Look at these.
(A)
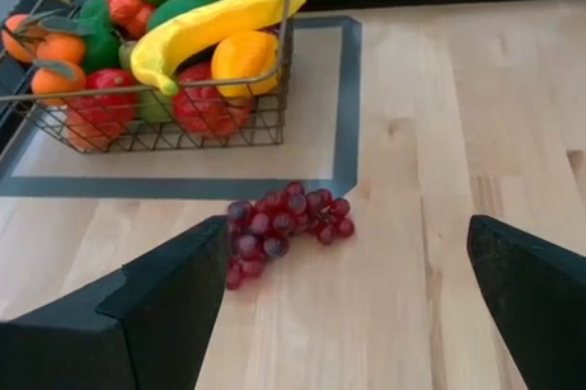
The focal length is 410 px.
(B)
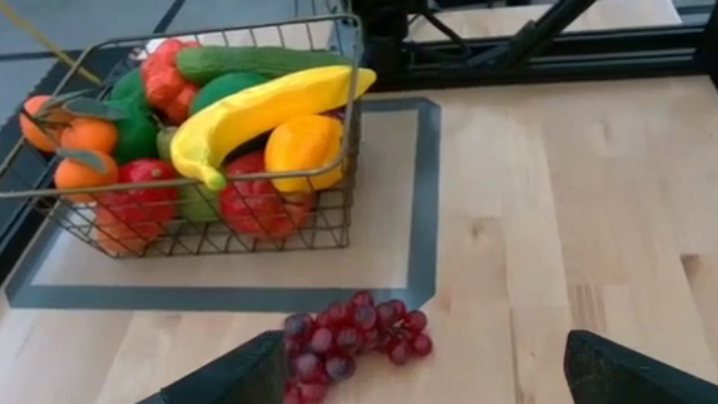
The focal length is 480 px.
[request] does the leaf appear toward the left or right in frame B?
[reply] left
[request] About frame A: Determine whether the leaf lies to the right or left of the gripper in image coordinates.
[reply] left
